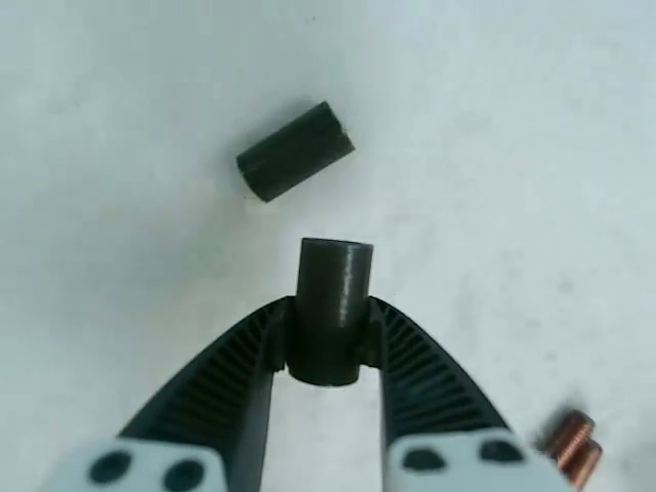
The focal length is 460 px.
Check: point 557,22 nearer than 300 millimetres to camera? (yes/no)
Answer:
Yes.
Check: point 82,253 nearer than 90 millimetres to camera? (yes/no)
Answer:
No.
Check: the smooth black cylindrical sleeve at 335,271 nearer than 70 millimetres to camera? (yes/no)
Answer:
No.
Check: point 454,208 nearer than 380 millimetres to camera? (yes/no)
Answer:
Yes.
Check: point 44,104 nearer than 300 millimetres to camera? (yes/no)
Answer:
Yes.
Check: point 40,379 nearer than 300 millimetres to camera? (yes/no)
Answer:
Yes.
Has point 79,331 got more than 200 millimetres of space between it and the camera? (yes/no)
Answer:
No.
